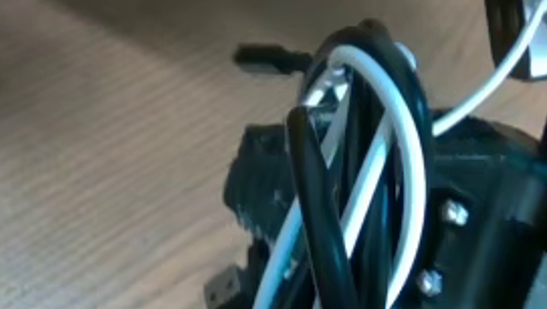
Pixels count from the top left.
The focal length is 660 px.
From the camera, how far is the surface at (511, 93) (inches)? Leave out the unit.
23.8
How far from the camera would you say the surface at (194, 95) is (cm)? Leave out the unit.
33.1
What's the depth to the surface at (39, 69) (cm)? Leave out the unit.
27.3
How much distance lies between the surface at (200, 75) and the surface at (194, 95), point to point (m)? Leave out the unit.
0.011
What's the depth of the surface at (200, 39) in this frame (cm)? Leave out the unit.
33.2
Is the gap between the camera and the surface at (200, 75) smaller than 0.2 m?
no
